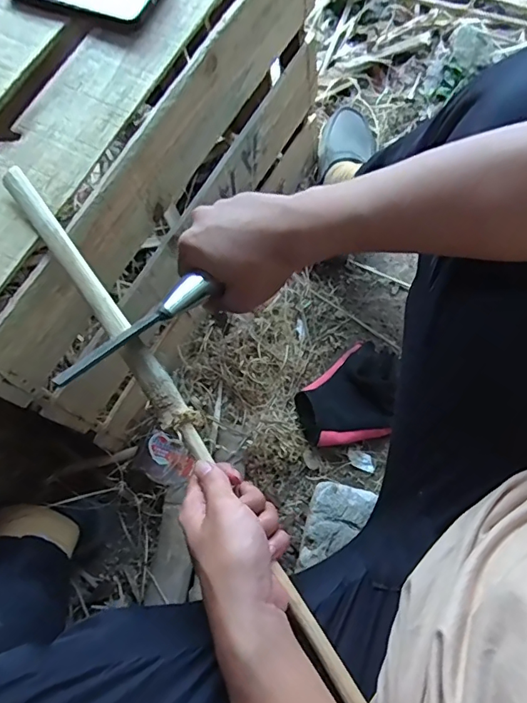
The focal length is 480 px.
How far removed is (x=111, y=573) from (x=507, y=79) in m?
0.720

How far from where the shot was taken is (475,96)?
1.269 ft

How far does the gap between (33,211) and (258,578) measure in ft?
1.164

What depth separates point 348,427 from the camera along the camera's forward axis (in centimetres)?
65.8

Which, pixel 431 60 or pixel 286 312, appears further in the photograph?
pixel 431 60

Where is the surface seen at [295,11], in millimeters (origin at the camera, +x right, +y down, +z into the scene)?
(42, -392, 617)

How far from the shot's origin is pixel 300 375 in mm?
715

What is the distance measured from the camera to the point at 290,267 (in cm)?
37.5

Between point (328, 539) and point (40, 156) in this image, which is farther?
point (328, 539)

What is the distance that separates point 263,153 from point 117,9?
8.79 inches

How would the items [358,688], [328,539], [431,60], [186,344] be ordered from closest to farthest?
[358,688] → [328,539] → [186,344] → [431,60]

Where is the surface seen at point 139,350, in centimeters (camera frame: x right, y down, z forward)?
(-9.7, 0.2, 39.3)

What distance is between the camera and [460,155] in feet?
1.031

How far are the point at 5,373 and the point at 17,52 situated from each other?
12.29 inches

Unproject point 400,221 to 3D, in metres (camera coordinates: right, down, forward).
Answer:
(0.095, -0.086, 0.335)

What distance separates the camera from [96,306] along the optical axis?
41.6 cm

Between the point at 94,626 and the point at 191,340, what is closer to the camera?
the point at 94,626

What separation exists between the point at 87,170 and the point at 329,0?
2.608 feet

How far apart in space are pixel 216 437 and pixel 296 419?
0.391ft

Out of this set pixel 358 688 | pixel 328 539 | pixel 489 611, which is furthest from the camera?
pixel 328 539

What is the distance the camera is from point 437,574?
12.06 inches

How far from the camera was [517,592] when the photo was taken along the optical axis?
0.818 feet

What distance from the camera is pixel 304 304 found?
2.506 feet
